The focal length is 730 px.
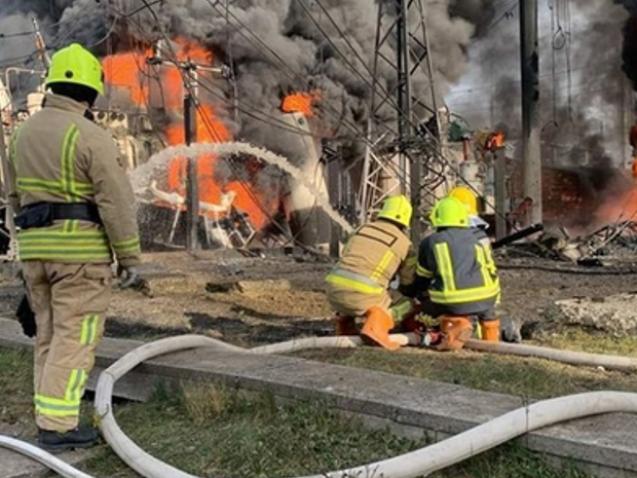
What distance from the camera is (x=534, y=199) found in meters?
19.4

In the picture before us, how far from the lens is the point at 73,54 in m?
3.22

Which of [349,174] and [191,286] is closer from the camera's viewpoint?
[191,286]

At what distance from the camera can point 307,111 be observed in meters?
26.9

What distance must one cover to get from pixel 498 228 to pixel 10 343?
537 inches

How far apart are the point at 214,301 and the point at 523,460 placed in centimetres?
692

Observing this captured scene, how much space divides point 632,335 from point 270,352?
2.82 m

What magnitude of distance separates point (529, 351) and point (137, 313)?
461 centimetres

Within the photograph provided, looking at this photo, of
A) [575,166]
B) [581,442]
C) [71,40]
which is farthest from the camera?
[575,166]

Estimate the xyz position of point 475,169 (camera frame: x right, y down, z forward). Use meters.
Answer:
(5.06, -2.26, 23.76)

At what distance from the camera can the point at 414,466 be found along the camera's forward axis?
2.35 meters

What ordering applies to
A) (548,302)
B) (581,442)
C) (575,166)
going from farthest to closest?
(575,166) > (548,302) > (581,442)

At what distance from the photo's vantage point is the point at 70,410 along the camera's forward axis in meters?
3.10

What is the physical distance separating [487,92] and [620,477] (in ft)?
137

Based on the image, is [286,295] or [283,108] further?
[283,108]

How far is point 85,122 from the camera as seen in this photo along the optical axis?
10.5 ft

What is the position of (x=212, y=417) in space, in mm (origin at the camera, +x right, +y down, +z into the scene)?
(-472, 793, 3220)

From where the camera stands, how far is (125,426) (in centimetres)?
331

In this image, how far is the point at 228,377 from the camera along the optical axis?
338 centimetres

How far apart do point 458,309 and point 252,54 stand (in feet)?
76.8

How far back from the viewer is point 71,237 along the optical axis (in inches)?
124

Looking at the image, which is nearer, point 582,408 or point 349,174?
point 582,408

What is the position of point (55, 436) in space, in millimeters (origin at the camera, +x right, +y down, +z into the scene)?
(-1112, 836, 3052)
